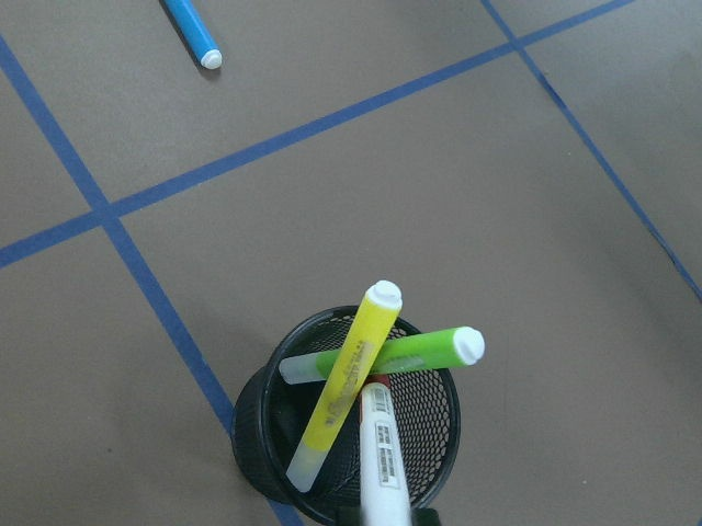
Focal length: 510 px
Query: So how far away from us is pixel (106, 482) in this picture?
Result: Around 250 mm
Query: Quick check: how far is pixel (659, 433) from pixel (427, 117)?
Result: Around 302 mm
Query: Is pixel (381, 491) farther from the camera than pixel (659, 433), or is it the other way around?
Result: Pixel (659, 433)
